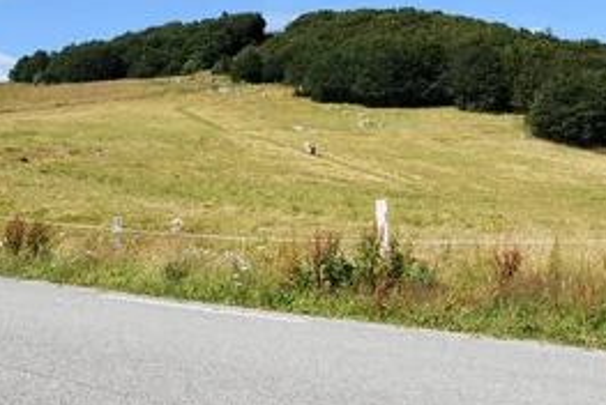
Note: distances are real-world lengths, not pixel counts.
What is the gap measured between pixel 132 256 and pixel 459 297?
6458mm

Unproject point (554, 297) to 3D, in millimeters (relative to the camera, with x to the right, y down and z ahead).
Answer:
(2851, 1075, 11284)

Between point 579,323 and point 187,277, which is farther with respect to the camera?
point 187,277

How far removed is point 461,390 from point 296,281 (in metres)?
5.83

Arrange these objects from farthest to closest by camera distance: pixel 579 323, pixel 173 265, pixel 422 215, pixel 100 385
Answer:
1. pixel 422 215
2. pixel 173 265
3. pixel 579 323
4. pixel 100 385

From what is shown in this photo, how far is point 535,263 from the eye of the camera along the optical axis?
1322 centimetres

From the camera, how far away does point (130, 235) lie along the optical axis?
18.8m

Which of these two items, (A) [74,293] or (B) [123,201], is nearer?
(A) [74,293]

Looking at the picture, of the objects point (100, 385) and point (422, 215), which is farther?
point (422, 215)

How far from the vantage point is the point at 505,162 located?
251 feet

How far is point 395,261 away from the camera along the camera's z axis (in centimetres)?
1278

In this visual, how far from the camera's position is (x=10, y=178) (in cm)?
5292

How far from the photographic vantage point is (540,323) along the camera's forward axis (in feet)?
34.2

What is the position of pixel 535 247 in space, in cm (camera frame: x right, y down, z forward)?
(364, 69, 1546)

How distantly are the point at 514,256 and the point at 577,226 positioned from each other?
3242 centimetres

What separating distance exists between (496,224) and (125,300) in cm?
3373

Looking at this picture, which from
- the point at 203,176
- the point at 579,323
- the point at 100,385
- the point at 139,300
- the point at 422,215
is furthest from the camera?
the point at 203,176

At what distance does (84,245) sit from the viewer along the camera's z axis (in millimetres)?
18772

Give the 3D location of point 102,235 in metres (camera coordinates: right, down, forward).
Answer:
(-4.54, 0.75, 22.16)

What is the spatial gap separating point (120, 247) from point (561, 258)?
8016 mm

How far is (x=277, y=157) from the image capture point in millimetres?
71076

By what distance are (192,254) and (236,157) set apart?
5415cm

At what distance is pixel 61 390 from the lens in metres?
7.08
